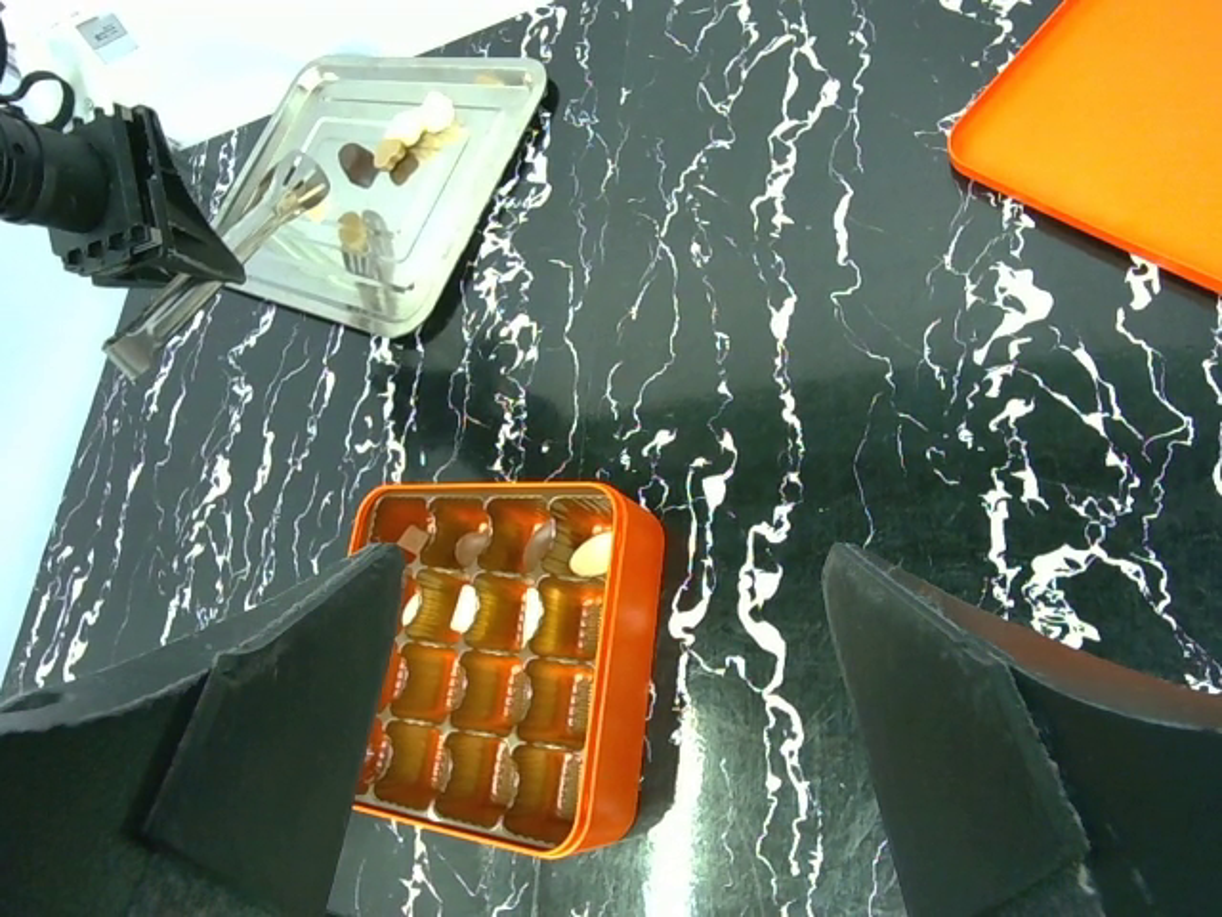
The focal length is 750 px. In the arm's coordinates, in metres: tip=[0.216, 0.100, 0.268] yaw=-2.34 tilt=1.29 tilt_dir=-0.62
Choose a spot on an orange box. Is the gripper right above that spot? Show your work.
Orange box: pixel (531, 774)
Going straight down, the gripper lands at: (854, 684)
Gap right in the picture: about -0.168 m
Gap up in the picture: about -0.040 m
Picture right, in the arm's axes = (cos(yaw), sin(yaw)) = (cos(-2.34), sin(-2.34)) = (-0.696, -0.718)
Picture up, in the arm's axes = (-sin(yaw), cos(yaw)) = (0.718, -0.696)
Move = gap right * picture right + gap up * picture up = -0.168 * (-0.696, -0.718) + (-0.040) * (0.718, -0.696) = (0.088, 0.148) m
New position = tip + move = (0.216, 0.100) + (0.088, 0.148) = (0.304, 0.248) m
Length of the move = sqrt(0.088^2 + 0.148^2) = 0.172 m
Lined up (within 0.02 m)? 0.172 >= 0.02, so no
